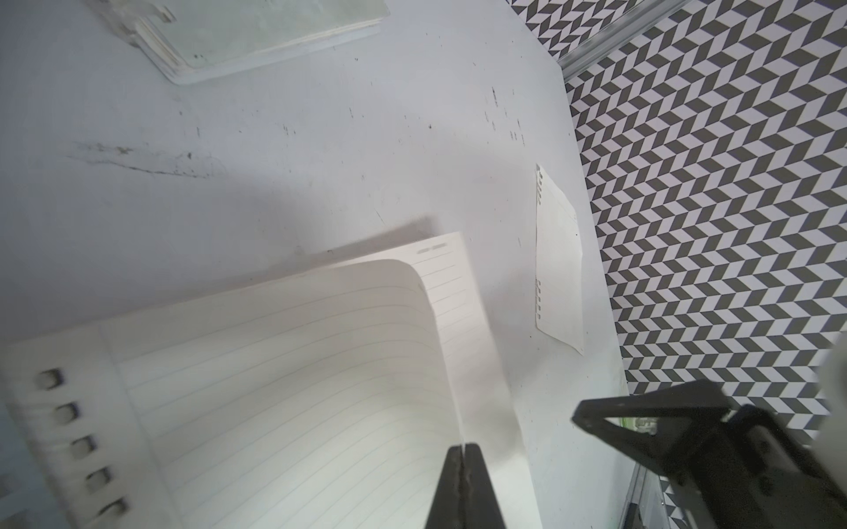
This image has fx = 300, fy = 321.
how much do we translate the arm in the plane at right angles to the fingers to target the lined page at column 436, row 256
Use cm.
0.2 cm to the left, 1.1 cm up
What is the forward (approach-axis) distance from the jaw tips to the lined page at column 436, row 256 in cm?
12.0 cm
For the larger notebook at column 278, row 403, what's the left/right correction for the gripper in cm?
6.6 cm to the left
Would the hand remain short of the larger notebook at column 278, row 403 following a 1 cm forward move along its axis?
yes
